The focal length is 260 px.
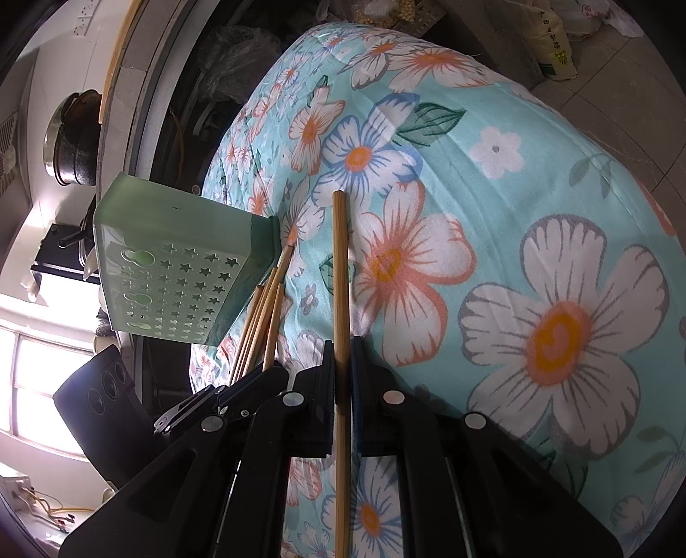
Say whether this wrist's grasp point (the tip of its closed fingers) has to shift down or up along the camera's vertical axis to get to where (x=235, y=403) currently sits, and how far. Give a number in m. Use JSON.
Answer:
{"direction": "down", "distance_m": 0.040}

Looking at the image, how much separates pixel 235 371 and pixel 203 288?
0.081 metres

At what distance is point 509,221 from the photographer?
6.5 cm

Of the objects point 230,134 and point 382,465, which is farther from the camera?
point 230,134

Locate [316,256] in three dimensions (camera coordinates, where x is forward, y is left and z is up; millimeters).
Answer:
(143, 13, 15)

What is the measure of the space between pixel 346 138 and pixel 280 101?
0.520 feet

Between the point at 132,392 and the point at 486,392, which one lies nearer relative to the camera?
the point at 486,392

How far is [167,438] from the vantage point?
0.443ft

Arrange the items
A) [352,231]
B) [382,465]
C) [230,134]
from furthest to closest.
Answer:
[230,134] → [352,231] → [382,465]

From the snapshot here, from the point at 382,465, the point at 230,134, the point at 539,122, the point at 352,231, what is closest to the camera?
the point at 539,122

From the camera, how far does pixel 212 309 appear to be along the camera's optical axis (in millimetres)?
225

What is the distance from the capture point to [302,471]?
0.125 metres

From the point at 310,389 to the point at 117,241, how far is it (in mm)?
162

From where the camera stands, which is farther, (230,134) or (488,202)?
(230,134)

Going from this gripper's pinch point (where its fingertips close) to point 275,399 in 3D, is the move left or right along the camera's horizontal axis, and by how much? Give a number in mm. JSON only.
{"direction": "left", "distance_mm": 22}

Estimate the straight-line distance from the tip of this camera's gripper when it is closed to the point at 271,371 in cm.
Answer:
5.9

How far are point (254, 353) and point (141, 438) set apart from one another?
116 millimetres

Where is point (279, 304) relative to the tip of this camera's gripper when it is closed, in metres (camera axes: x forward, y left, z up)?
(0.043, 0.041, 0.023)

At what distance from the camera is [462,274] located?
0.249ft

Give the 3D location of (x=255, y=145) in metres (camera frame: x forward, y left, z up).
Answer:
(0.250, 0.092, 0.151)

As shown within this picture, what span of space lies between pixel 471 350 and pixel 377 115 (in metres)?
0.107

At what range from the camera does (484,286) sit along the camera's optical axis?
70mm

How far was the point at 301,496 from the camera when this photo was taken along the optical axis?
0.121 m

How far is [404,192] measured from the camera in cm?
9.5

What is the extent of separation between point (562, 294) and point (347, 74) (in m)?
0.175

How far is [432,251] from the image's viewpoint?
3.37 inches

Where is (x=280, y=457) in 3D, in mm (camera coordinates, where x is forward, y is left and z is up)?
(55, 15, -44)
